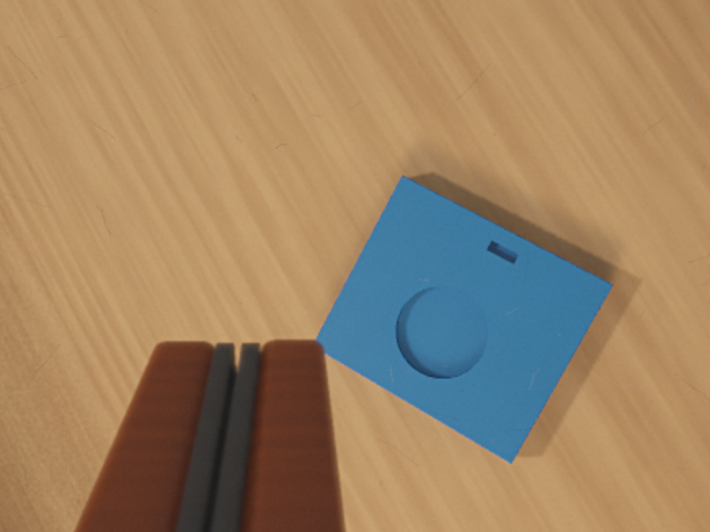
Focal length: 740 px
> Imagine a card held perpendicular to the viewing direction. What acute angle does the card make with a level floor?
13°.
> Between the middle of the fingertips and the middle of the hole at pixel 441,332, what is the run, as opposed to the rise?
1.4 cm.
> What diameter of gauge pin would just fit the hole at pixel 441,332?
3.8 cm.
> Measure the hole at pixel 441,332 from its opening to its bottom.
0.4 cm.
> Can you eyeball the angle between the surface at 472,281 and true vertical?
90°.
